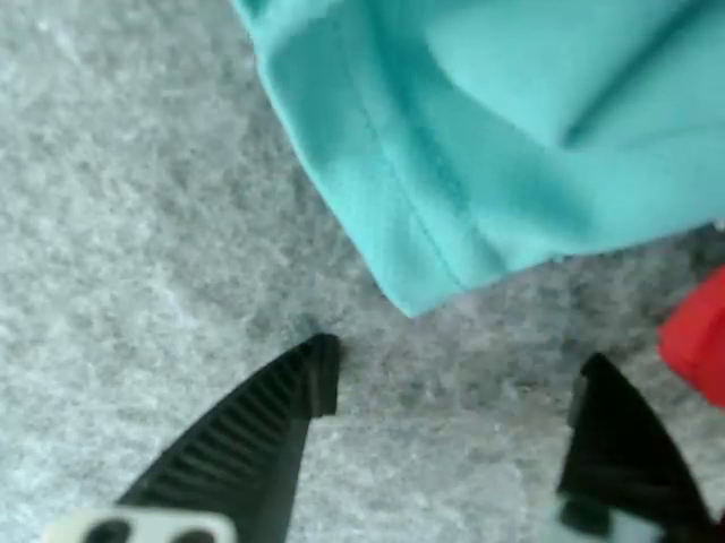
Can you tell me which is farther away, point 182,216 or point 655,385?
point 655,385
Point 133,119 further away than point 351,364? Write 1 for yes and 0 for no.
0
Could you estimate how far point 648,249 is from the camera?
roughly 97 mm
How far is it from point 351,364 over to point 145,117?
roughly 65 mm
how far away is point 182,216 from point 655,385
roughly 111 mm
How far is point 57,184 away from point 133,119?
roughly 19 mm
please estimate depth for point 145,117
roughly 80 mm
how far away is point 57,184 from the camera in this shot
roughly 86 mm
